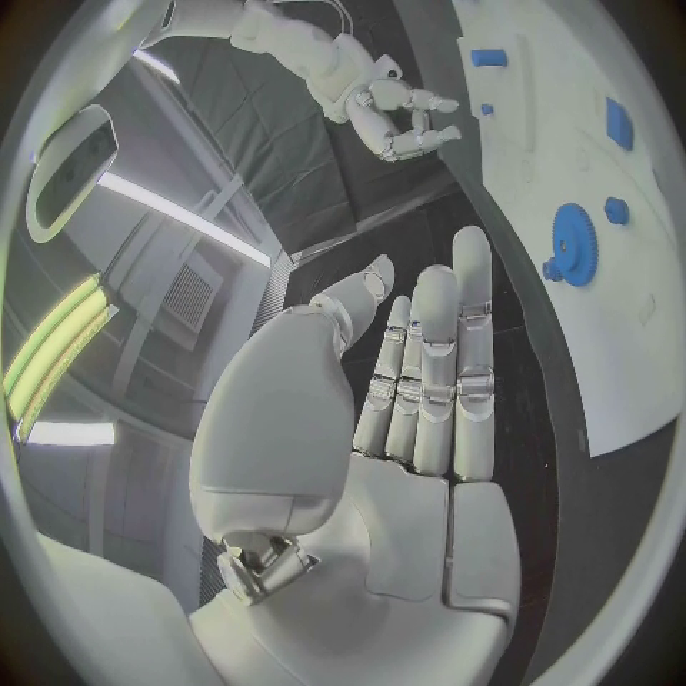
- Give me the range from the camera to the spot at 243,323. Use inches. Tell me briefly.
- Seen from the camera, the spot at 243,323 lies at a depth of 61.1 inches.
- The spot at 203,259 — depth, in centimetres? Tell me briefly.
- The z-distance from the camera to the spot at 203,259 is 159.7 centimetres.
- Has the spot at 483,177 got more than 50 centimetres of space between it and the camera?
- No.
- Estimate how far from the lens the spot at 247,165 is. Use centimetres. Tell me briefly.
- Along the camera's viewing axis, the spot at 247,165 is 82.9 centimetres out.
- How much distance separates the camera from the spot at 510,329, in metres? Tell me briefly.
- In this image, the depth of the spot at 510,329 is roughly 0.586 metres.
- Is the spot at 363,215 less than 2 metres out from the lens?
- Yes.
